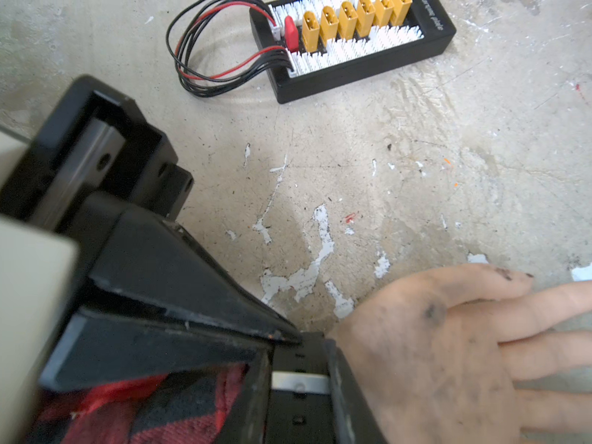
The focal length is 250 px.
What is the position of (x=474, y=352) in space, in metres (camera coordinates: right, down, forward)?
(0.080, 0.054, 0.112)

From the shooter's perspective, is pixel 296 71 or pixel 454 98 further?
pixel 454 98

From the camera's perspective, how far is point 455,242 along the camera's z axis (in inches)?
6.53

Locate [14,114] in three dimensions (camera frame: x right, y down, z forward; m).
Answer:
(-0.201, -0.072, 0.177)

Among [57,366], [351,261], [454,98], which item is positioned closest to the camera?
[57,366]

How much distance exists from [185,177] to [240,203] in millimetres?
51

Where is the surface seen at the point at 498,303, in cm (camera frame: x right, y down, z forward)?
(9.8, 3.7, 12.1)

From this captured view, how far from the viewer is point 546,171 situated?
0.587ft

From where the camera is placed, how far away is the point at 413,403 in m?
0.10

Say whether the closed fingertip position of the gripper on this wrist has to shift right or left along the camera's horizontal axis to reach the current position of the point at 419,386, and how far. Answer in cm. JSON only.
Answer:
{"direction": "right", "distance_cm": 5.0}

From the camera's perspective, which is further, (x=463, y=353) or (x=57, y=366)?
(x=463, y=353)

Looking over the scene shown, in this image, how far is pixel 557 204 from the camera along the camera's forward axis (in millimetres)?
174

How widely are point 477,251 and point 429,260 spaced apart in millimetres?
34

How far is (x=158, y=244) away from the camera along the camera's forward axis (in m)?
0.07

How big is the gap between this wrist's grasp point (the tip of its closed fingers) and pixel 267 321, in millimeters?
18

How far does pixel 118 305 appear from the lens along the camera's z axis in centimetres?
7.6

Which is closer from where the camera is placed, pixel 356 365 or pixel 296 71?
pixel 356 365

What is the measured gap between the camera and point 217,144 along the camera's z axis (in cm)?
17.6

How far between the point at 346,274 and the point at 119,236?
125 millimetres

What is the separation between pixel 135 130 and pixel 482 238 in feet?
0.66

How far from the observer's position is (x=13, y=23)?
0.19 m

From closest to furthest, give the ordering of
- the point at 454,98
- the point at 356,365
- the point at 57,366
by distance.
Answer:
the point at 57,366 < the point at 356,365 < the point at 454,98

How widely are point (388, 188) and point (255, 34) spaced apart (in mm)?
140

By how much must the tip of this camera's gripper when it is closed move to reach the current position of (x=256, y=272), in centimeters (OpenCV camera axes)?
(-2.6, -2.1, 6.3)

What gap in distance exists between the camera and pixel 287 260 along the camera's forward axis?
16.0 cm

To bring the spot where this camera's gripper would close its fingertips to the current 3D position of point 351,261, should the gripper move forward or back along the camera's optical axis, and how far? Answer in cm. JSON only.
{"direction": "forward", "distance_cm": 6.6}

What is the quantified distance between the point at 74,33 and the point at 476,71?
1.036 feet
